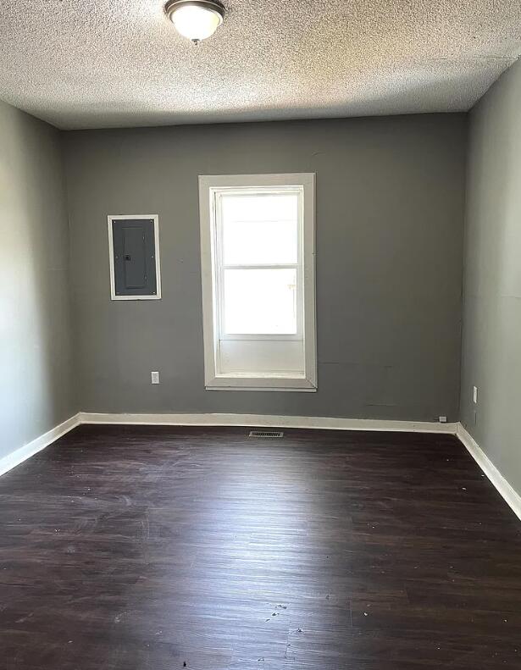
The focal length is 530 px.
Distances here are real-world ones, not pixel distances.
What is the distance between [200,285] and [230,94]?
1480 mm

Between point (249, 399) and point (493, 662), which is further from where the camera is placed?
point (249, 399)

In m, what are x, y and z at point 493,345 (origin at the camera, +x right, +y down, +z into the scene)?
(1.45, 0.06, 3.32)

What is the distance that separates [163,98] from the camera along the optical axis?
356cm

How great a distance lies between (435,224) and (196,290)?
1.94 meters

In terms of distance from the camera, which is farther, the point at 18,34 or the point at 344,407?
the point at 344,407

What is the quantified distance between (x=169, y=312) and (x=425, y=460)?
2.29 metres

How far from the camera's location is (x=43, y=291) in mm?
4059

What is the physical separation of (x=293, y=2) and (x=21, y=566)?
274 centimetres

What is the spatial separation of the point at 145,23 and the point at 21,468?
279 centimetres

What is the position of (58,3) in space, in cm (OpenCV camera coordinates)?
(-85, -140, 224)

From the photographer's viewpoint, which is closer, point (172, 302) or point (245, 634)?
point (245, 634)

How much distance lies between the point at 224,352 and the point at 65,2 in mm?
2790

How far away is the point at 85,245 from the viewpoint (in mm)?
4426

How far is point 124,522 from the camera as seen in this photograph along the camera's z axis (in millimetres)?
2783

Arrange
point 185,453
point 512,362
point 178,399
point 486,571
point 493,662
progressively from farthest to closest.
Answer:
point 178,399 → point 185,453 → point 512,362 → point 486,571 → point 493,662

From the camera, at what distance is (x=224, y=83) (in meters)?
3.27

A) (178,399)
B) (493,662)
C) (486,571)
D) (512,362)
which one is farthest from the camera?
(178,399)

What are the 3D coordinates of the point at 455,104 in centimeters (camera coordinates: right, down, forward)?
(137, -162, 374)

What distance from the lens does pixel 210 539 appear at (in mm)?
2590

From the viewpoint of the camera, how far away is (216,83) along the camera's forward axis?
10.7 ft

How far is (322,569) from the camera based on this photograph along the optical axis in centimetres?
232

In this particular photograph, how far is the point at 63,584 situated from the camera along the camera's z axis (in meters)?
2.24
